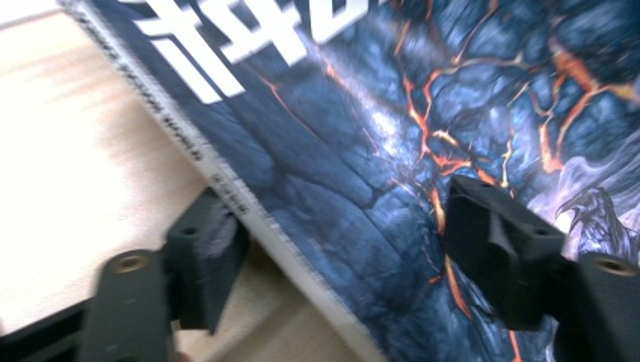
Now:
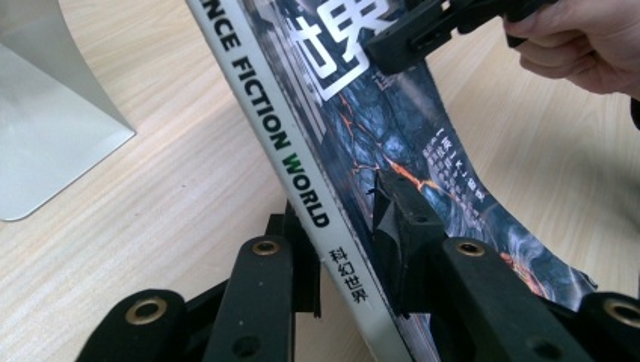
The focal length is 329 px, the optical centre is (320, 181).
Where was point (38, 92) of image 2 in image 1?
out of view
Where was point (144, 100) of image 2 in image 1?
out of view
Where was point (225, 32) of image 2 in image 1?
moved
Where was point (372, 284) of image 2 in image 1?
moved
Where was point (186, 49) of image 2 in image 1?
out of view
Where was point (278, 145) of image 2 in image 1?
moved
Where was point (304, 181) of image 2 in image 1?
moved
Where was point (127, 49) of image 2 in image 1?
out of view
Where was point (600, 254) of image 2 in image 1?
out of view
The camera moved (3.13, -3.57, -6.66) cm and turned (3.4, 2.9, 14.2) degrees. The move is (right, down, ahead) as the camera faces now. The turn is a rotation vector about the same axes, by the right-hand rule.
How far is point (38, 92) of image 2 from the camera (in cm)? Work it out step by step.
In image 1: out of view, so can't triangulate
Depth by eye ≈ 22.1 cm
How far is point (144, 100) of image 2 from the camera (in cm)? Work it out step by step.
In image 1: out of view, so can't triangulate
Depth by eye ≈ 23.7 cm
